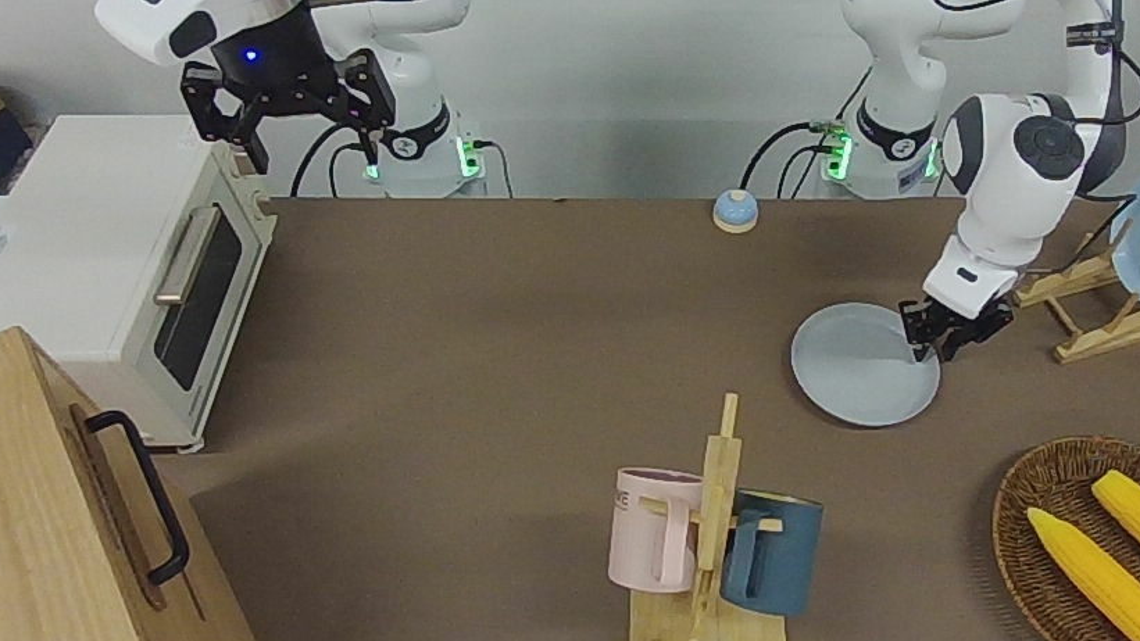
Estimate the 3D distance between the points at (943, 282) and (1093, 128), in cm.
21.5
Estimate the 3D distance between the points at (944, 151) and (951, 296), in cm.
16.3
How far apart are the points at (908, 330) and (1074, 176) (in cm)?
28.0
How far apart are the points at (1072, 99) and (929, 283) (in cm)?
24.3
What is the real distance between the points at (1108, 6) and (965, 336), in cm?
38.3
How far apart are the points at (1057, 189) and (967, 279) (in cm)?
13.0
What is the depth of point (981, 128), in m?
0.864
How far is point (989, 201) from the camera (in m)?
0.841
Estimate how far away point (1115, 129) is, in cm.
86.9
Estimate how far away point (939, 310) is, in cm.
99.5
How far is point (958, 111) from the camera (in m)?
0.893
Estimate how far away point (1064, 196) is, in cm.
80.9
